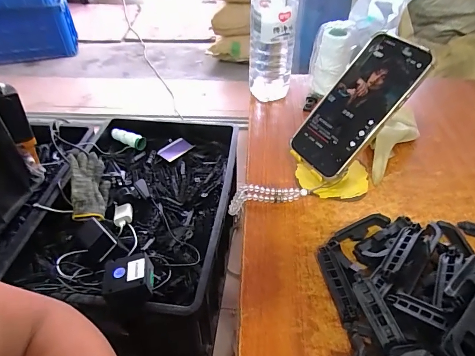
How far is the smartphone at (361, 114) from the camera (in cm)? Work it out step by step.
Edges: (411, 42), (310, 165)
Real size across the line of sight ≈ 18.0 cm
Apparent size = √((411 − 310)² + (165 − 42)²) = 159 px
Focal length ≈ 340 px
Distance = focal length × real size ÷ apparent size = 340 × 18.0 ÷ 159 = 38.5 cm
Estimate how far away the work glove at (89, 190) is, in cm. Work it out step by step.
Edges: (93, 152), (99, 219)
Real size across the line of sight ≈ 16.7 cm
Apparent size = √((99 − 93)² + (219 − 152)²) = 67 px
Distance = focal length × real size ÷ apparent size = 340 × 16.7 ÷ 67 = 84.7 cm
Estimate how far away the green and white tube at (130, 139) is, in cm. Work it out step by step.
Edges: (111, 130), (146, 145)
Real size across the line of sight ≈ 11.5 cm
Apparent size = √((146 − 111)² + (145 − 130)²) = 38 px
Distance = focal length × real size ÷ apparent size = 340 × 11.5 ÷ 38 = 102.9 cm
